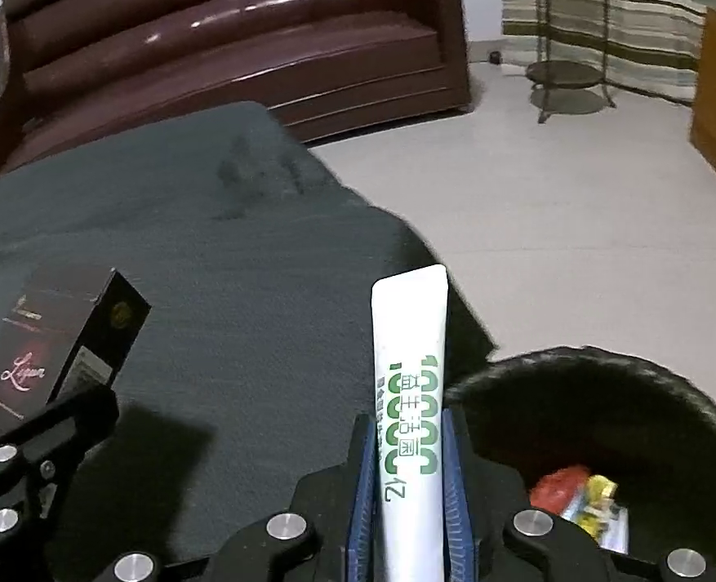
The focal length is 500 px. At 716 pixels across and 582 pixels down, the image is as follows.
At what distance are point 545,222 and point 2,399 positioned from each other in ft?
4.019

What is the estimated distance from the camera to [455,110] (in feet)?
5.680

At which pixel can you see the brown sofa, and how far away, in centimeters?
(220, 27), 171.6 centimeters

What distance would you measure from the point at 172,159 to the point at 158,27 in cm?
170.1

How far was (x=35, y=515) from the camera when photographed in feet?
0.286

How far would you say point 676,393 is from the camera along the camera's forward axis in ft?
0.833

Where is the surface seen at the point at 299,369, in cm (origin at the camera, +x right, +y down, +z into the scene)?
(-2.4, 3.1, 19.9)

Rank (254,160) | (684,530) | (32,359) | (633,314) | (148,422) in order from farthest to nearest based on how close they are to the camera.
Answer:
1. (633,314)
2. (254,160)
3. (684,530)
4. (148,422)
5. (32,359)

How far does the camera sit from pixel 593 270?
3.386ft

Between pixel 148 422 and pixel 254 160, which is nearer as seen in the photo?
pixel 148 422

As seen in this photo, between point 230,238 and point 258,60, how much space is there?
4.903 ft

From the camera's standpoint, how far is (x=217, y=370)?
20.7 centimetres

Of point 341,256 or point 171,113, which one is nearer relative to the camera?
point 341,256

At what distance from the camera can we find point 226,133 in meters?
0.468

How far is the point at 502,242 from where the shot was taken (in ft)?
3.803

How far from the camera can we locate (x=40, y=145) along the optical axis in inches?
56.78

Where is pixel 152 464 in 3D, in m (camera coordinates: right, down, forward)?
(-0.082, 0.067, 0.178)

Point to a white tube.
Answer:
(408, 435)

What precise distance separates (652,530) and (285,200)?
0.374m
